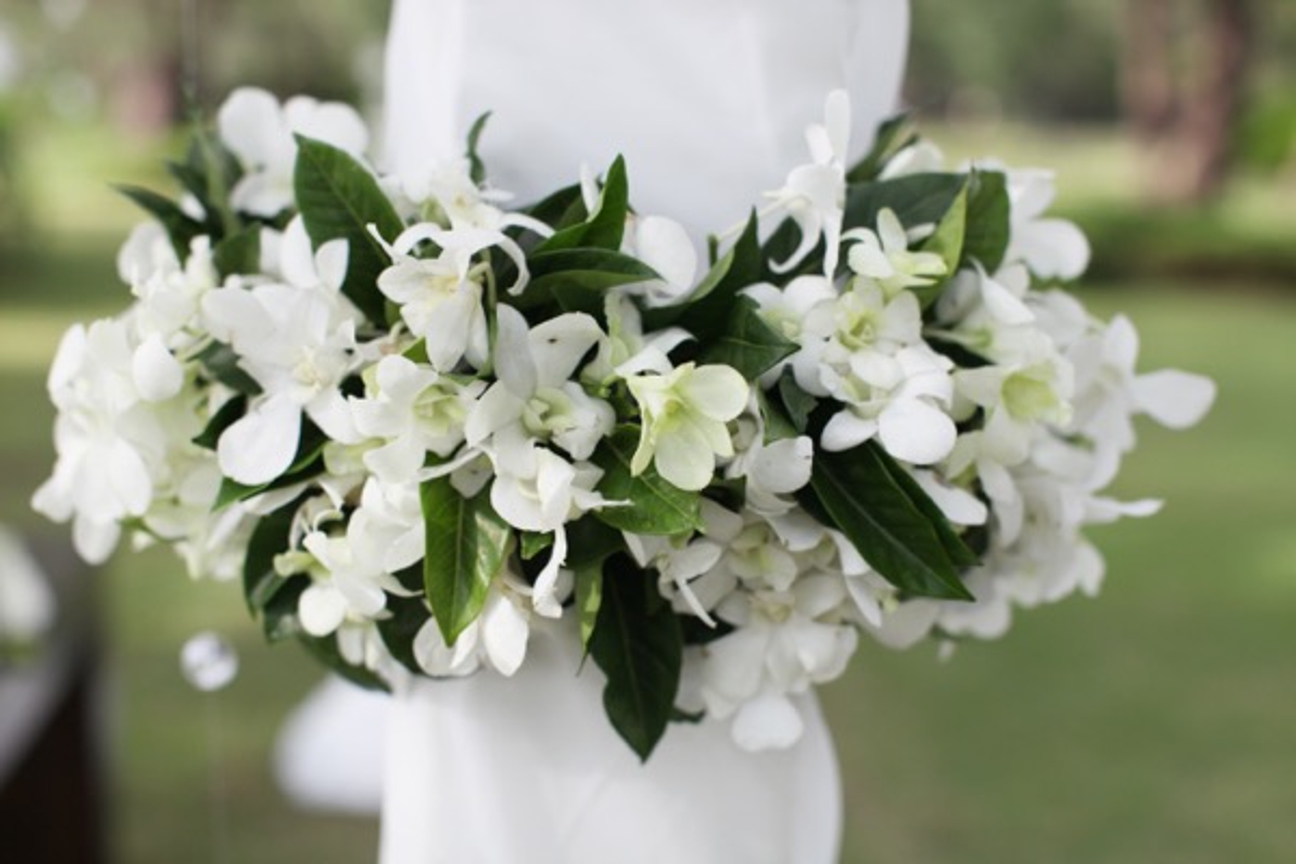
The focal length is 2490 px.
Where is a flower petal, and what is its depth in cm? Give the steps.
Pixel: (260, 441)
Edge pixels: (230, 478), (294, 405)
Size in pixels = sqrt((294 - 230)^2 + (478 - 405)^2) = 97 px
Real size: about 2.8 cm
Depth = focal length * real size / size in pixels = 2490 * 2.8 / 97 = 71.9 cm
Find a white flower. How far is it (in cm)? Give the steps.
Pixel: (286, 363)
Edge pixels: (262, 482), (320, 247)
Size in pixels = sqrt((320 - 262)^2 + (482 - 247)^2) = 242 px
Real size: about 6.9 cm
Depth = focal length * real size / size in pixels = 2490 * 6.9 / 242 = 71.0 cm
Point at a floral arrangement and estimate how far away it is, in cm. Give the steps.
Pixel: (605, 411)
Edge pixels: (52, 385), (1193, 420)
Size in pixels = sqrt((1193 - 52)^2 + (420 - 385)^2) = 1142 px
Real size: about 32.7 cm
Depth = focal length * real size / size in pixels = 2490 * 32.7 / 1142 = 71.3 cm
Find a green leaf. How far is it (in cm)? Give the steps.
Pixel: (638, 657)
Edge pixels: (629, 569), (646, 759)
Size in pixels = sqrt((646 - 629)^2 + (759 - 569)^2) = 191 px
Real size: about 5.6 cm
Depth = focal length * real size / size in pixels = 2490 * 5.6 / 191 = 73.0 cm
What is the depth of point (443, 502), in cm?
69.2
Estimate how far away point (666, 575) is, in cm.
70.5
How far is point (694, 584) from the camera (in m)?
0.725
